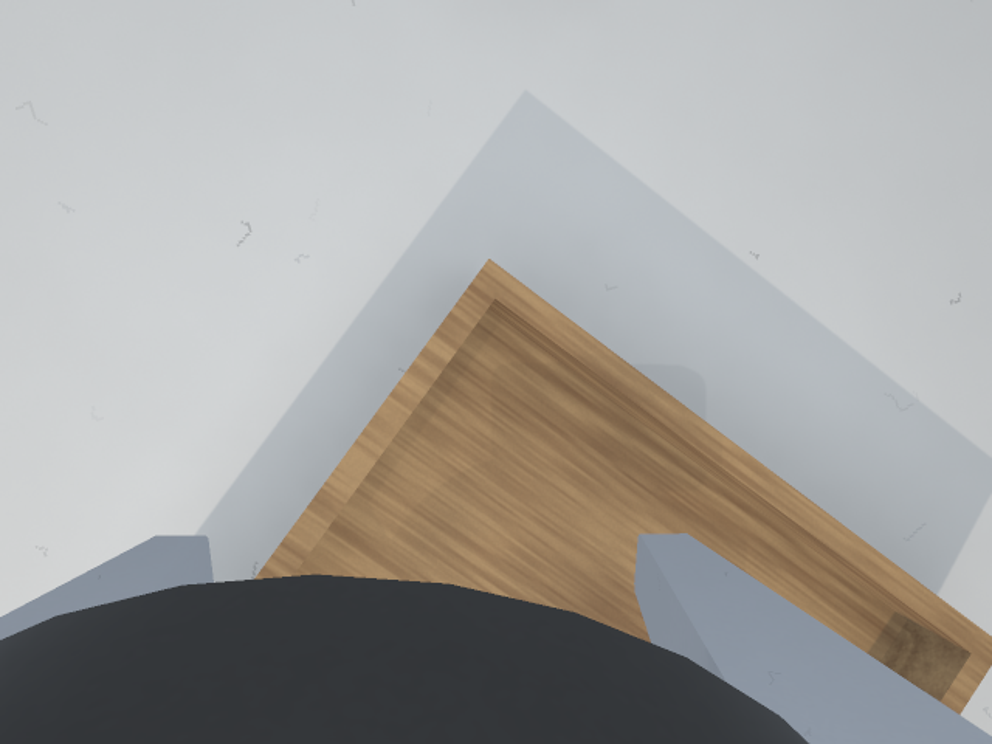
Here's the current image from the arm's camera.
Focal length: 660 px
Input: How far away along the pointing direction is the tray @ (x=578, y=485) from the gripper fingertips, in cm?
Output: It's 8.1 centimeters.
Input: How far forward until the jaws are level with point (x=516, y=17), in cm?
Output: About 12.0 centimeters along the axis.
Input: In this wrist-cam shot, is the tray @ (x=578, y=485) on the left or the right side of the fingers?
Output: The tray @ (x=578, y=485)? right.
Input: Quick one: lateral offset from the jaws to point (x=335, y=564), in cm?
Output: 3.3 centimeters left or so.
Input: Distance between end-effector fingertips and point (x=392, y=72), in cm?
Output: roughly 14.7 centimeters
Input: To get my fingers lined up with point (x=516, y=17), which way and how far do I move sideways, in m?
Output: 0.022 meters right to line up with point (x=516, y=17).
